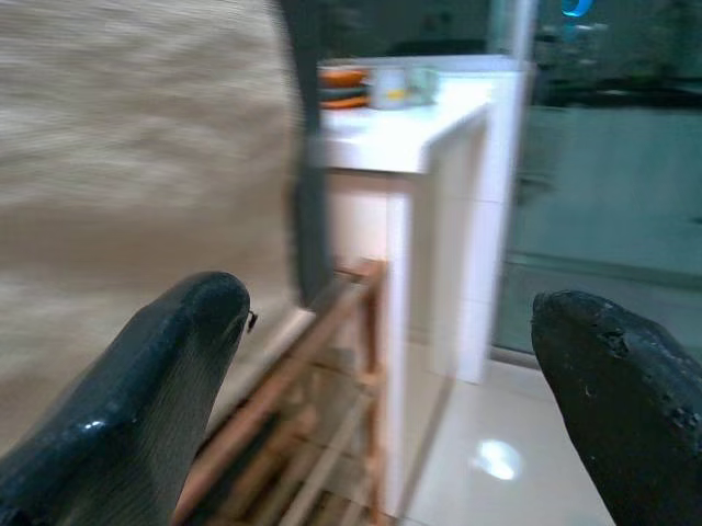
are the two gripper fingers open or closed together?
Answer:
They are open, with a wide gap between them.
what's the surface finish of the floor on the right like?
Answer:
pale, glossy and reflective
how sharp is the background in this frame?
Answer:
blurry, looks like motion blur
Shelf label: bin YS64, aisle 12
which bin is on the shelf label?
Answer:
The label says bin YS64.
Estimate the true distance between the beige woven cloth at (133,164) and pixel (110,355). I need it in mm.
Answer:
194 mm
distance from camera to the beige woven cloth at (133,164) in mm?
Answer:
231 mm
